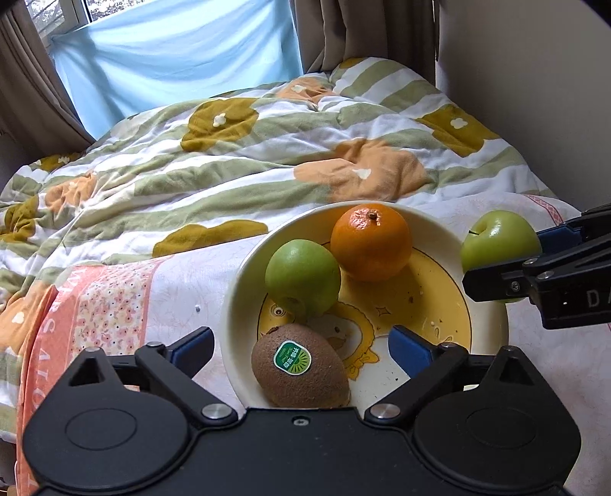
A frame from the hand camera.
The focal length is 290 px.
Quick check: width of the small green apple?
Answer:
5.4cm
Which one is less deep in the scene, the bowl or the bed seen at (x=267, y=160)?
Answer:
The bowl
Which sits closer to the camera, the small green apple or the kiwi, in this frame?
Answer:
The kiwi
